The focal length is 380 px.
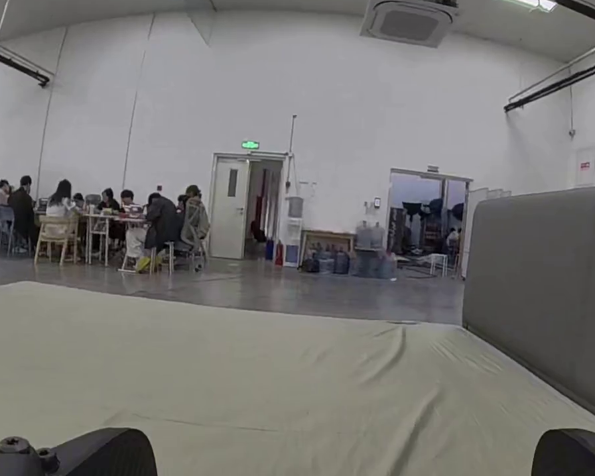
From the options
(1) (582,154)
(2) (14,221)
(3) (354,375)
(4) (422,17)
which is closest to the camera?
(3) (354,375)

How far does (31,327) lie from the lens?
0.938 m

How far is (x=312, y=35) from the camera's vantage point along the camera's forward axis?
7.063m

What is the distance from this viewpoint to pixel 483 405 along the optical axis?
0.680 meters

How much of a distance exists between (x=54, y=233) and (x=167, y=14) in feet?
17.790

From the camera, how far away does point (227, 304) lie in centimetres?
376.1

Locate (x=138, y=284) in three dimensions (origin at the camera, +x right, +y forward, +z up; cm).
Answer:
(-190.4, 424.1, -52.6)

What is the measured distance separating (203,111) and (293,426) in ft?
24.463

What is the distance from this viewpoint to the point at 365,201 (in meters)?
7.125

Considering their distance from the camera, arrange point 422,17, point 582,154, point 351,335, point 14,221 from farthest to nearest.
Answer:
point 582,154
point 14,221
point 422,17
point 351,335

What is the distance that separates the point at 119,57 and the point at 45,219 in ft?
14.750

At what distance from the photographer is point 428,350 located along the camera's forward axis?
3.446ft

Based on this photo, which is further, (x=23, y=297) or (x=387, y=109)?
(x=387, y=109)

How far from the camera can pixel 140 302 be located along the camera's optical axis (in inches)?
54.94

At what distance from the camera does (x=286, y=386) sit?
775 millimetres

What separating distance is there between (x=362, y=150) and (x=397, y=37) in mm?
3066

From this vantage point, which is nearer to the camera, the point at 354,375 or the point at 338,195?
the point at 354,375

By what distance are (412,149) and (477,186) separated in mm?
1536

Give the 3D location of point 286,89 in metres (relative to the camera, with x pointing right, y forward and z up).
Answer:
(-0.258, 7.147, 2.954)

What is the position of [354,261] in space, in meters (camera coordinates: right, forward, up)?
(0.990, 6.493, -0.409)

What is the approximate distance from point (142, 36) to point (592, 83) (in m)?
9.774

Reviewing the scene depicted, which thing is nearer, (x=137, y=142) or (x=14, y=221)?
(x=14, y=221)

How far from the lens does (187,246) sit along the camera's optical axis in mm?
5390
